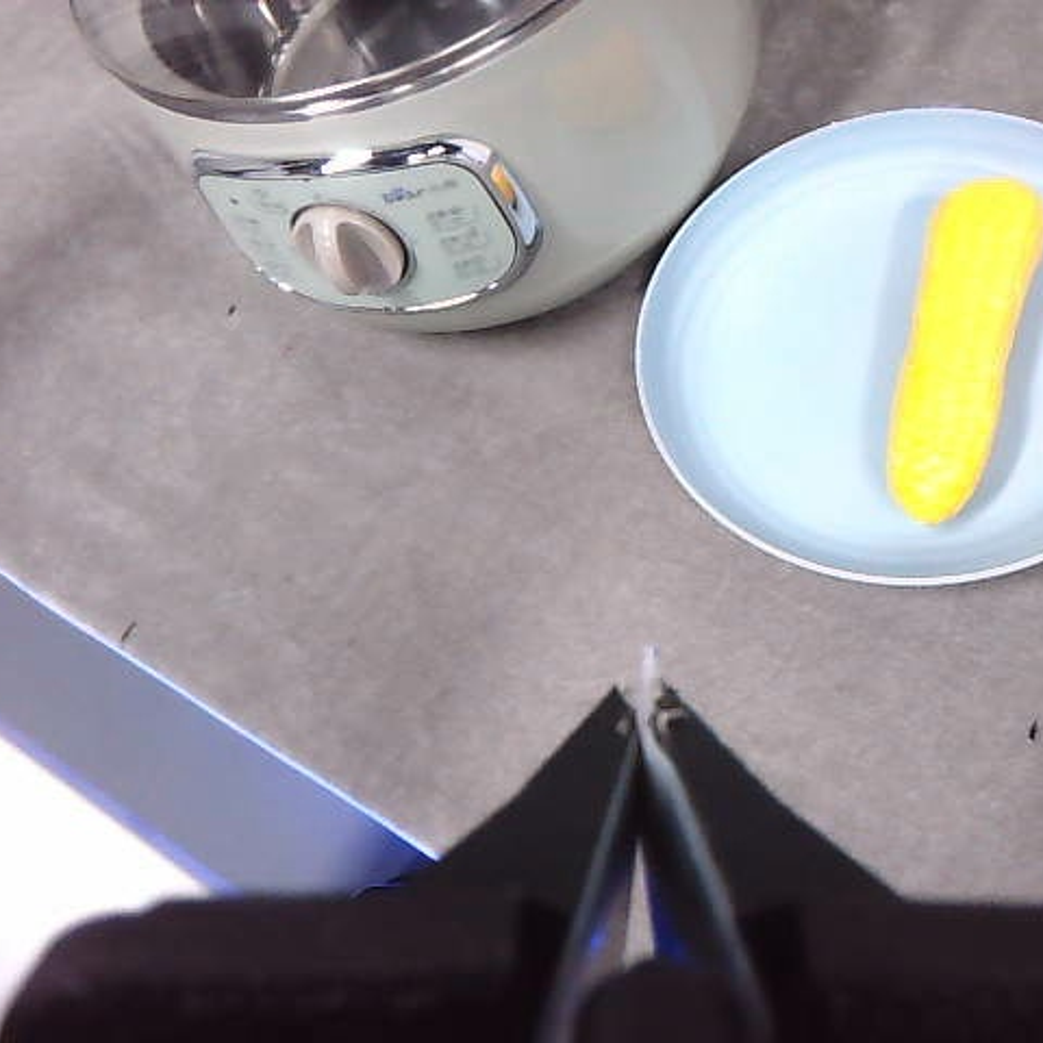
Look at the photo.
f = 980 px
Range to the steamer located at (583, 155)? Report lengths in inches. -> It's 13.5 inches away.
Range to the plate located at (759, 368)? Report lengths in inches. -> It's 15.1 inches away.
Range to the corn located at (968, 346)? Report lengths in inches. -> It's 13.1 inches away.
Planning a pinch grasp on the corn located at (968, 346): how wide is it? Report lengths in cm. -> Maybe 3.4 centimeters.
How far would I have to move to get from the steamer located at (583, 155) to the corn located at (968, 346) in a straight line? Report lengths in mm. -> Just about 148 millimeters.
